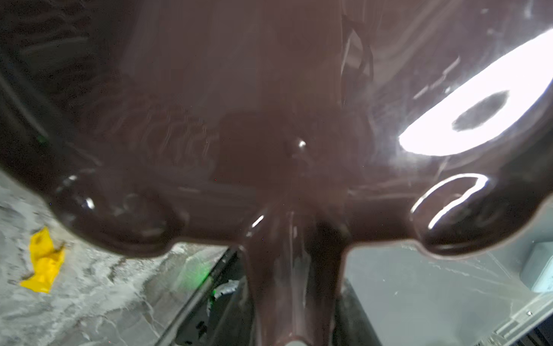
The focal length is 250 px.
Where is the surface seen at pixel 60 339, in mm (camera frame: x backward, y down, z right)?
(-350, 187, -259)

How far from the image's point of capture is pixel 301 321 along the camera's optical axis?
7.3 centimetres

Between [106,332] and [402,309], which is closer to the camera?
[106,332]

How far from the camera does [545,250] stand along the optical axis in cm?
33.7

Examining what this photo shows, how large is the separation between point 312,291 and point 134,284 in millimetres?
312

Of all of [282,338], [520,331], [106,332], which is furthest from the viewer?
[520,331]

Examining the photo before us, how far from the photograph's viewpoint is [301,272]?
0.256ft

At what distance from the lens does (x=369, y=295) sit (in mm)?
365

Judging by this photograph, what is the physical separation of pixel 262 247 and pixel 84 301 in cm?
34.6

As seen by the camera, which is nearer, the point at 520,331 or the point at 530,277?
the point at 530,277

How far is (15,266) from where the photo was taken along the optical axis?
0.293m

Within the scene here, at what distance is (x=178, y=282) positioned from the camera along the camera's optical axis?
32.6cm

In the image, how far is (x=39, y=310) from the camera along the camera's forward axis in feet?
1.066

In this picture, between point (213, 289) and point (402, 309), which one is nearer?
point (213, 289)

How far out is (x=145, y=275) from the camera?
0.316m

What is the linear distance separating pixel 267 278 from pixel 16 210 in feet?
0.984

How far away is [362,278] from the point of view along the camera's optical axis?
1.136 feet

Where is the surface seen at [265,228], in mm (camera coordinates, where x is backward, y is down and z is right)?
(-69, 13, -2)

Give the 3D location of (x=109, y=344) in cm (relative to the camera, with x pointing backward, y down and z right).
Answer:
(-36.4, 20.3, -21.1)

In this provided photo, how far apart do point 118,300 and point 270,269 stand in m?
0.327

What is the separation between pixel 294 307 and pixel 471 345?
1.915ft

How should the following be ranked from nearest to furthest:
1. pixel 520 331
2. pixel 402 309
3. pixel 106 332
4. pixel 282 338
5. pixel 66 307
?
pixel 282 338 < pixel 66 307 < pixel 106 332 < pixel 402 309 < pixel 520 331

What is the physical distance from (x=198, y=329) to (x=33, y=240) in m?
0.201
